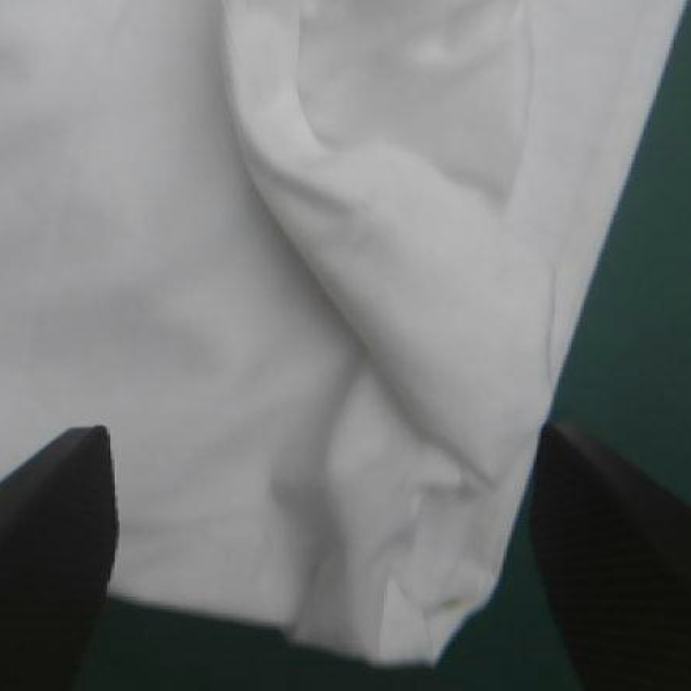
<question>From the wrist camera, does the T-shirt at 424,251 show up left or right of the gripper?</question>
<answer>right</answer>
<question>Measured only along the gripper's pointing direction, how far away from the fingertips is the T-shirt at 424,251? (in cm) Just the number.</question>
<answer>10.8</answer>
